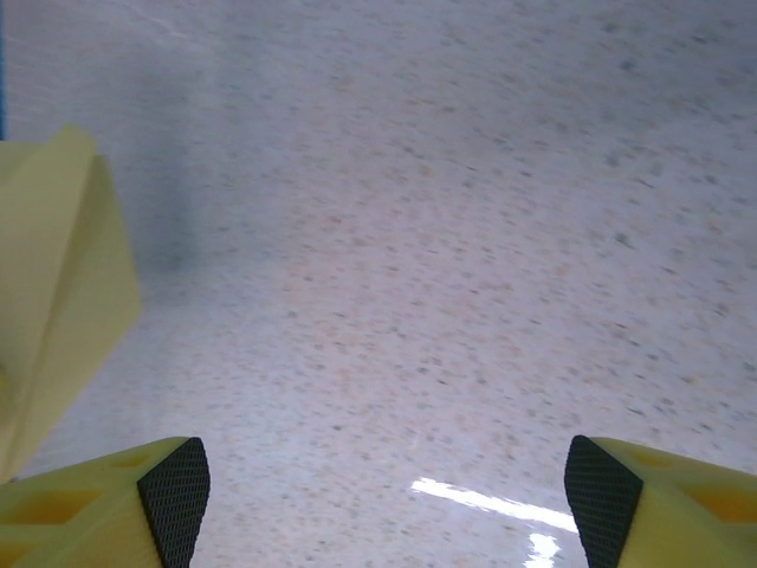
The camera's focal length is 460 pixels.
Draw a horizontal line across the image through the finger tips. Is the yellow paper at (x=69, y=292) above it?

yes

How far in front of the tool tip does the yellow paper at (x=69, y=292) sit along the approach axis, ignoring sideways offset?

0.154 m

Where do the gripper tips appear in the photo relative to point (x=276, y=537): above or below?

above

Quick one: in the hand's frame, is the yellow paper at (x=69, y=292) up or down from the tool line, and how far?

0.040 m down

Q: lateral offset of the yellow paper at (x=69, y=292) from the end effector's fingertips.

0.171 m to the left

